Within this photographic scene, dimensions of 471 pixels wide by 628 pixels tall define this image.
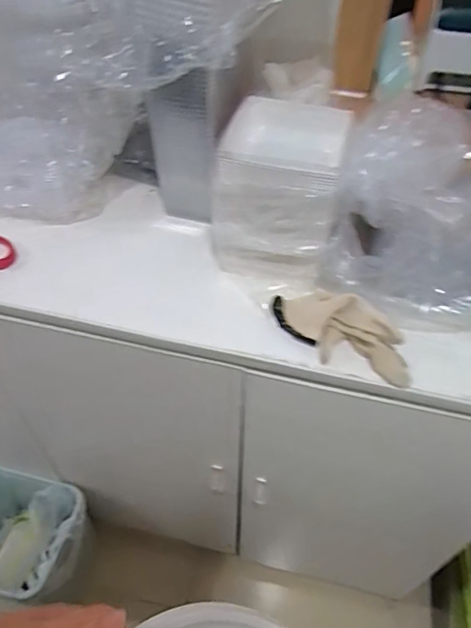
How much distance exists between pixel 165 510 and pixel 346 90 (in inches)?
37.24

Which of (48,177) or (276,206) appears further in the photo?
(48,177)

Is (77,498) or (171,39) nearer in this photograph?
(171,39)

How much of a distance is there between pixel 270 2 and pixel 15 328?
723mm

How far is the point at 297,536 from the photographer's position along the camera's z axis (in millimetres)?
1095

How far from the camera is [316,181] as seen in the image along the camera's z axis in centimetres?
49.2

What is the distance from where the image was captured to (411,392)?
513 millimetres

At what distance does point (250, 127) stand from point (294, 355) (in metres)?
0.280

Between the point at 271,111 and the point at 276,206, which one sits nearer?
the point at 276,206

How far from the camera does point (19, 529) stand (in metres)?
1.038

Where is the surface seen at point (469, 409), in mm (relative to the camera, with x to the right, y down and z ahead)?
(254, 103, 508)

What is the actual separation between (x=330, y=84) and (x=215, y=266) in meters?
0.309

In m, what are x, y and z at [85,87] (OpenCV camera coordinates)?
(-0.170, -0.258, 0.546)

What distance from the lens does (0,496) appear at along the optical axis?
3.774 ft

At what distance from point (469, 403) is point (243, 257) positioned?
0.997 ft

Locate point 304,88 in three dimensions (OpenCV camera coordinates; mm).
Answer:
(92, -296, 620)

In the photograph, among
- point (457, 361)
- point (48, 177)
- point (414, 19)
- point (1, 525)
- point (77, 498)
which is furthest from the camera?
point (1, 525)

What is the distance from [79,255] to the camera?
2.204ft

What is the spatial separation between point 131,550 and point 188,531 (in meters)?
0.140

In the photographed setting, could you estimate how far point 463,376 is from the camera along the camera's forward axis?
0.521m

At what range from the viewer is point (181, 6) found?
480mm

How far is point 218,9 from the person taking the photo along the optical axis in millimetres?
479

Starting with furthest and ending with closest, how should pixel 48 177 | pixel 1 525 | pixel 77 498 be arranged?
1. pixel 1 525
2. pixel 77 498
3. pixel 48 177
